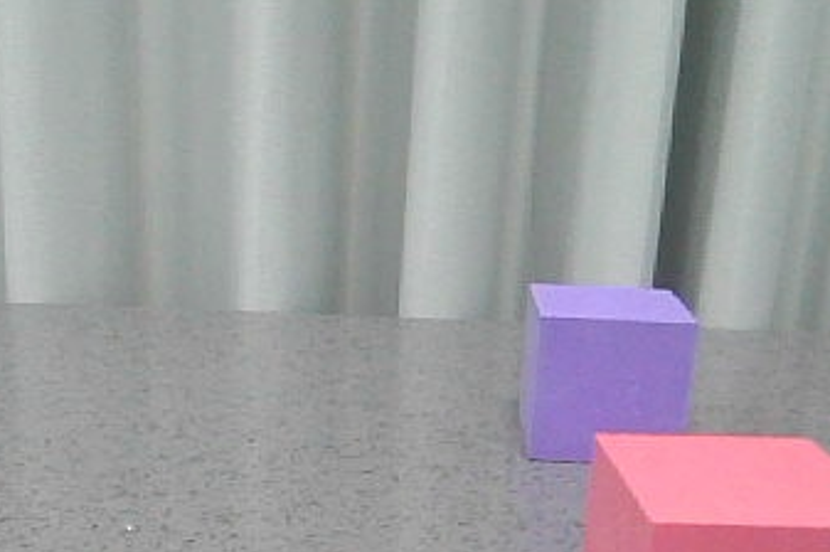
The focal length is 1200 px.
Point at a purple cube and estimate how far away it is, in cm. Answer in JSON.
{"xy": [609, 351], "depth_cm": 46.4}
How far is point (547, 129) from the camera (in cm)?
69.2
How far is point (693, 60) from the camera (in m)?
0.684
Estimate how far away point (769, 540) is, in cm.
27.3
